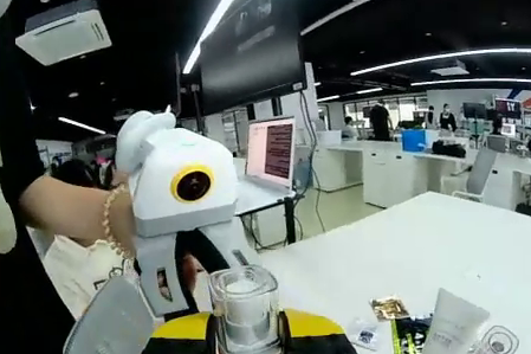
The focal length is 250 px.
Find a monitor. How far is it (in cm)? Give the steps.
Location: (271, 136)
Edges: (269, 183), (272, 120)
Size in pixels = √((272 − 269)² + (183 − 120)²) = 63 px
Actual size ≈ 22.1 cm
Distance = focal length × actual size / size in pixels = 250 × 22.1 / 63 = 87.7 cm
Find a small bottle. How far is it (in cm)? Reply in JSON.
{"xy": [243, 291], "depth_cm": 9.9}
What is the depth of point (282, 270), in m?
0.61
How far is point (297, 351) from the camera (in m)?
0.08
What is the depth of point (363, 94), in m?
4.97
